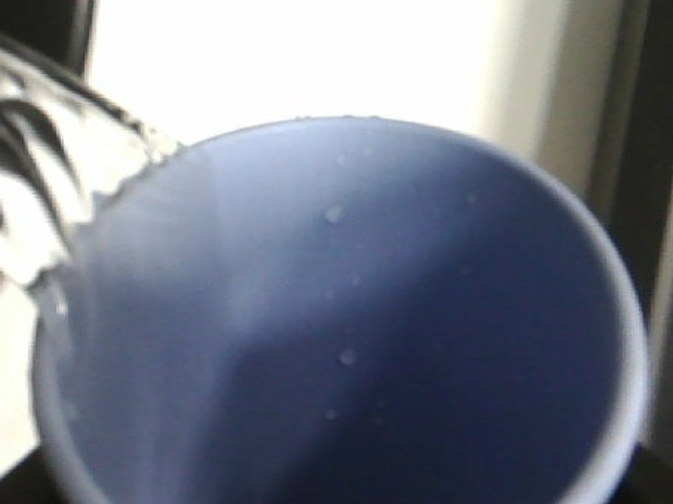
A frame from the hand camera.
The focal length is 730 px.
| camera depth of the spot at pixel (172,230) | 0.117 m |
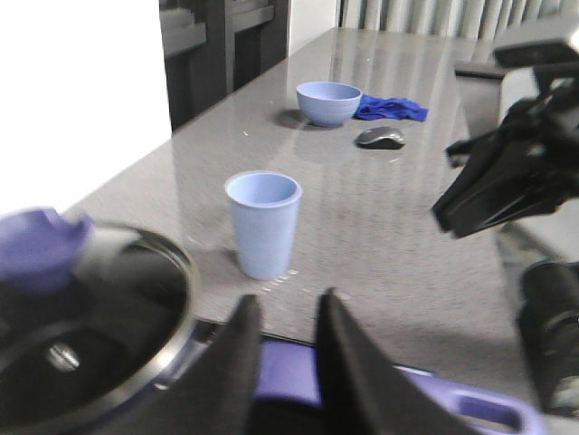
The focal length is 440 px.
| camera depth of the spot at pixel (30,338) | 0.243 m |
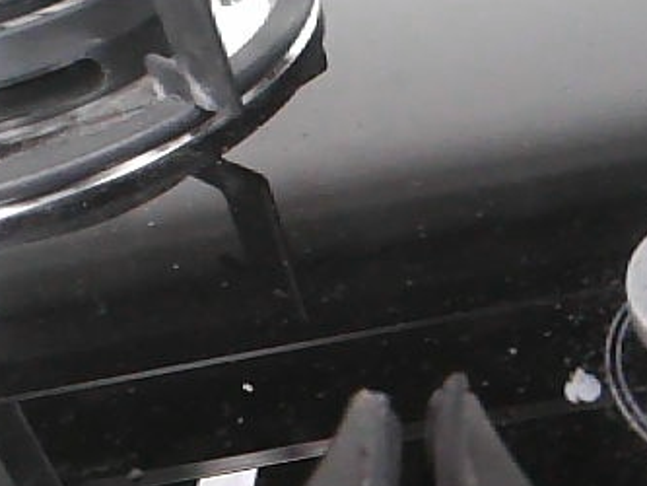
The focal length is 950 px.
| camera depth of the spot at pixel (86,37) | 0.284 m |
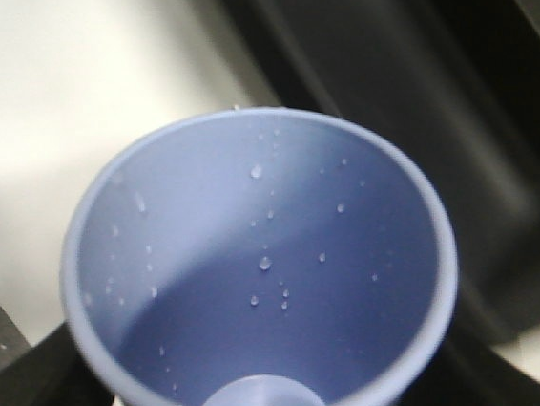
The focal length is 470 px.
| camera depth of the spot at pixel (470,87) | 0.279 m |
